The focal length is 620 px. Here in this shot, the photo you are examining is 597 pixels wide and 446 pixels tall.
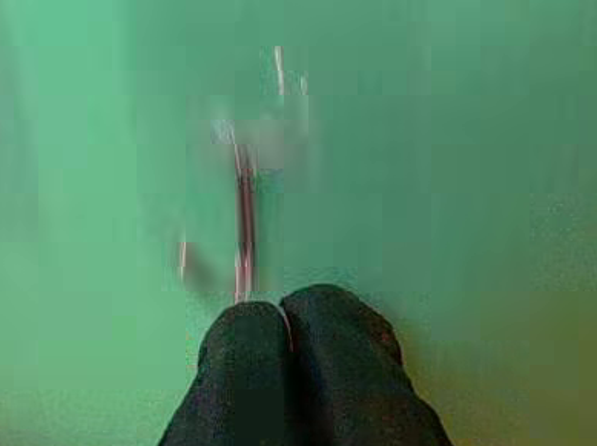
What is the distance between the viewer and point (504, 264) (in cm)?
8.4

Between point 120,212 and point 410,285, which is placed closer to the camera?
point 410,285

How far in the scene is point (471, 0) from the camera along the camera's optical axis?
0.256ft

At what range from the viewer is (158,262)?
0.121 meters

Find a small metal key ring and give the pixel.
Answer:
[243, 229]

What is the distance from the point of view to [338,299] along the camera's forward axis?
0.316 feet

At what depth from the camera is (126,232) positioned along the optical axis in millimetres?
123

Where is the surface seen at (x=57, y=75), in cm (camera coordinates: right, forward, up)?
(-4.8, 12.1, 2.9)

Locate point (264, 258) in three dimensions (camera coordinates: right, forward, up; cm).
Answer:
(-0.6, 10.6, -0.6)

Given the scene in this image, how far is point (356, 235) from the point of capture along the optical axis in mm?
95

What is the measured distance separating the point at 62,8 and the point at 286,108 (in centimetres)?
5.2

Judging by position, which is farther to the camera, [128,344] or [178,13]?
[128,344]

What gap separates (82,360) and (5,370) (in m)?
0.042

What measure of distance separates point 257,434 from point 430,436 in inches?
0.80

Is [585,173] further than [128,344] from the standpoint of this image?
No

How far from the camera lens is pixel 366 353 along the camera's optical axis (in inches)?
3.31

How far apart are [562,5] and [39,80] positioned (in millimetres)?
97

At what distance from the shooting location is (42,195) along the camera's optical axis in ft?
0.445
